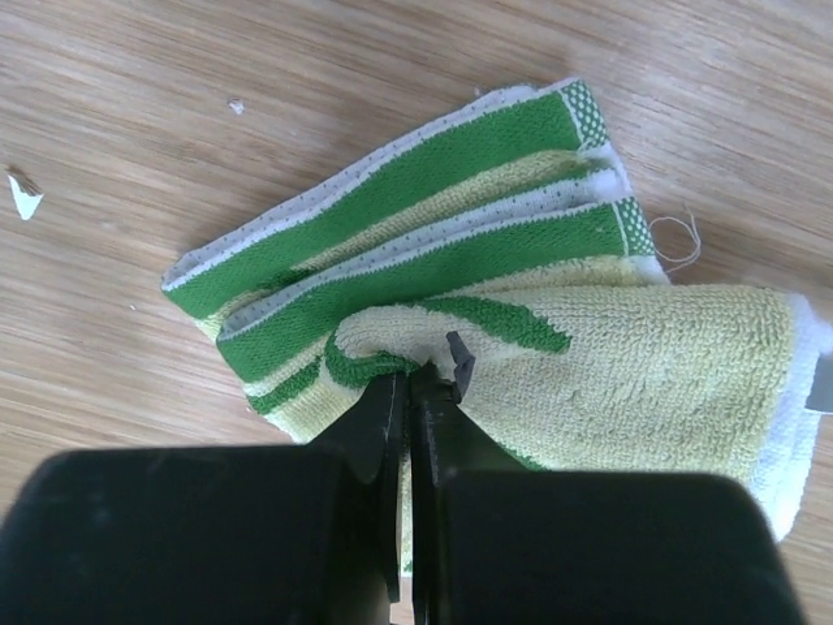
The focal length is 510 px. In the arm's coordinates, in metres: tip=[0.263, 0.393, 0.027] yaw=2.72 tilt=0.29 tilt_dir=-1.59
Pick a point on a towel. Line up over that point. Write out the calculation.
Towel: pixel (492, 227)
Spot straight below the gripper: (414, 345)
Offset right in the picture ≈ 0.020 m
Offset up in the picture ≈ 0.048 m
Picture right, in the arm's axes = (cos(yaw), sin(yaw)) = (cos(2.72), sin(2.72)) = (-0.912, 0.409)
Picture up, in the arm's axes = (-sin(yaw), cos(yaw)) = (-0.409, -0.912)
Move = offset right × picture right + offset up × picture up = 0.020 × (-0.912, 0.409) + 0.048 × (-0.409, -0.912) = (-0.038, -0.036) m
Goal = tip + move = (0.263, 0.393) + (-0.038, -0.036) = (0.225, 0.357) m
Length of the move = √((-0.038)² + (-0.036)²) = 0.052 m
Lined up before the move (within 0.02 m)? 0.052 ≥ 0.02, so no
